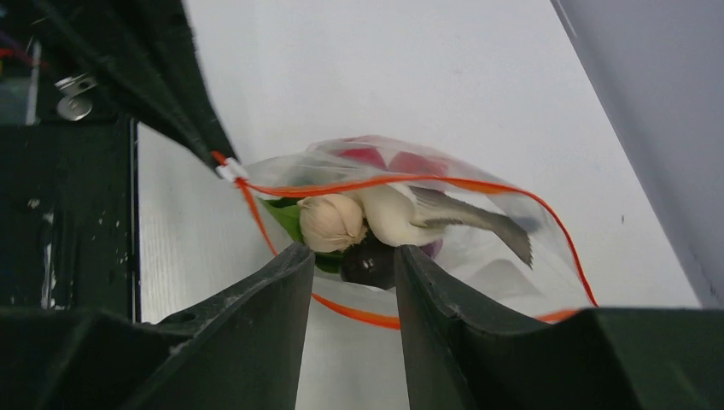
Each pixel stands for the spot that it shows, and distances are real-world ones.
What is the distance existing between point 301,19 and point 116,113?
274mm

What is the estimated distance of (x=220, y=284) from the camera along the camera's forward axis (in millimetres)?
360

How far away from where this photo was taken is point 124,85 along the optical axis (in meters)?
0.174

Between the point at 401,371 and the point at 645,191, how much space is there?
0.496 m

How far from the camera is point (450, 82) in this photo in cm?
55.1

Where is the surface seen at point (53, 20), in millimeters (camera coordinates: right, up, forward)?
(-131, 78, 156)

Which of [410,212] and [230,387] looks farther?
[410,212]

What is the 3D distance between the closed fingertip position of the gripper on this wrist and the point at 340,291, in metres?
0.252

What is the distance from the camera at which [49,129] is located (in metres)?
0.367

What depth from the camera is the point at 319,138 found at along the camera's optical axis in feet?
1.491

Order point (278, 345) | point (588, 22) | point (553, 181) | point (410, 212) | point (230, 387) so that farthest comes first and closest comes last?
point (588, 22) > point (553, 181) > point (410, 212) > point (278, 345) > point (230, 387)

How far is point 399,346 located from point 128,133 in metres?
0.364

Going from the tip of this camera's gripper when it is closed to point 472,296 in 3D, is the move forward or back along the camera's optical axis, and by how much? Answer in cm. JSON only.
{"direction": "back", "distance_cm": 6.2}

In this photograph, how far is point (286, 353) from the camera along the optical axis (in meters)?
0.099

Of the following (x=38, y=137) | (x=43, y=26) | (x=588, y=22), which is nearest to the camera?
(x=43, y=26)

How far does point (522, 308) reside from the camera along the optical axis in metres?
0.442

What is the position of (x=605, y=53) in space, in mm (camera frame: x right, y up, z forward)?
(442, 269, 652)

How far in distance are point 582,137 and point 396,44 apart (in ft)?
1.089

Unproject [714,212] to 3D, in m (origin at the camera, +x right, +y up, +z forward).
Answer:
(0.517, -0.013, 0.530)

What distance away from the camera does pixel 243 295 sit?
8.7cm

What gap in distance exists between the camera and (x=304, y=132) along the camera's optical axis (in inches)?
17.77

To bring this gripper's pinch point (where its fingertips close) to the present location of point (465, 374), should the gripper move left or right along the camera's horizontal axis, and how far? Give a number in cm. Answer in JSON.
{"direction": "right", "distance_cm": 2.0}

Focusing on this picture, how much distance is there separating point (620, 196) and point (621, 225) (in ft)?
0.161

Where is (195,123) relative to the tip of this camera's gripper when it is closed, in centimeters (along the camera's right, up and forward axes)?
(-8.3, 6.0, 4.2)

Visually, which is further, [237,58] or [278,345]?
[237,58]

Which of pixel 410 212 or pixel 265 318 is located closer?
pixel 265 318

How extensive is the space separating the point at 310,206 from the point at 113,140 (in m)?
0.255
